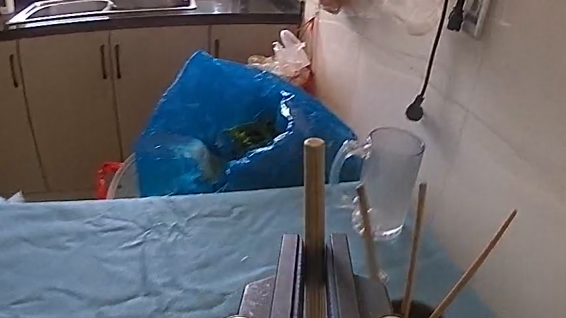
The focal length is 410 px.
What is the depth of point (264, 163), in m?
0.703
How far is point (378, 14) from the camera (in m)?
0.941
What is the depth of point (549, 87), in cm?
49.8
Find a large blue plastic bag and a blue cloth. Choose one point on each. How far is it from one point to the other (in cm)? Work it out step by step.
Large blue plastic bag: at (217, 96), depth ~ 84.0 cm
Blue cloth: at (57, 285), depth ~ 41.9 cm
Offset across the image ~ 30.1 cm
Depth offset = 84.0 - 41.9 = 42.1 cm
Straight-line distance = sqrt(offset across the image**2 + depth offset**2) = sqrt(30.1**2 + 42.1**2) = 51.8 cm
